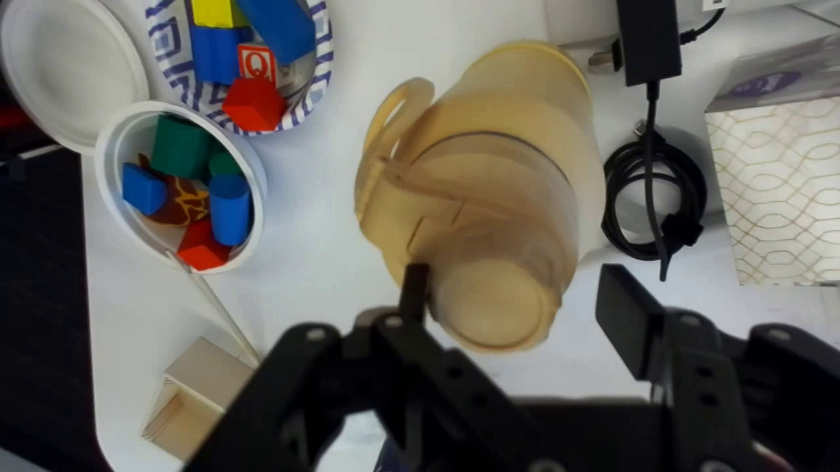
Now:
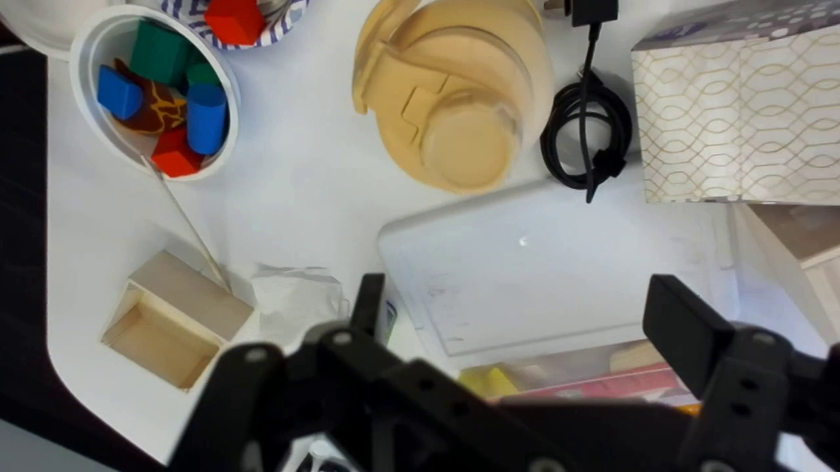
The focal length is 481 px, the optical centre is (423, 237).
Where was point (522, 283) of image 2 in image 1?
[586, 364]
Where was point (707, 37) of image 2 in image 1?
[806, 92]
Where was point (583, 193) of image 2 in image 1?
[654, 267]
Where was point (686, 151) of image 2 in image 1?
[788, 226]
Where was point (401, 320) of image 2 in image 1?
hidden
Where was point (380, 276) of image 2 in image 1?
moved
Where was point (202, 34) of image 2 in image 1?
[222, 123]
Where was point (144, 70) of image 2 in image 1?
[164, 166]
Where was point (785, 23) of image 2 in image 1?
out of view
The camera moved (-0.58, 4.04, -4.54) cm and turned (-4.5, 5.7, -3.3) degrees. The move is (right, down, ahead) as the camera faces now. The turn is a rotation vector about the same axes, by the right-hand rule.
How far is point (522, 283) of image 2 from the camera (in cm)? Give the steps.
In image 1: (586, 364)
Lens distortion: small
Without the rotation = (586, 364) rotated by (4.5, -5.7, 3.3) degrees = (526, 329)
Shift in y = 329 − 283 = 46 px
Pixels from centre = 329 − 237 = 92 px
Depth = (focal length × move down − pixels from centre × move ahead) / shift = (481 × 4.04 − 92 × (-4.54)) / 46 = (1943.24 − (-417.68)) / 46 = 2360.92 / 46 = 51.3 cm
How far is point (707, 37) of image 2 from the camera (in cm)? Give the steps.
In image 1: (806, 92)
Lens distortion: small
Without the rotation = (806, 92) rotated by (4.5, -5.7, 3.3) degrees = (749, 82)
Shift in y = 82 − 37 = 45 px
Pixels from centre = 82 − 237 = -155 px
Depth = (focal length × move down − pixels from centre × move ahead) / shift = (481 × 4.04 − (-155) × (-4.54)) / 45 = (1943.24 − 703.7) / 45 = 1239.54 / 45 = 27.5 cm
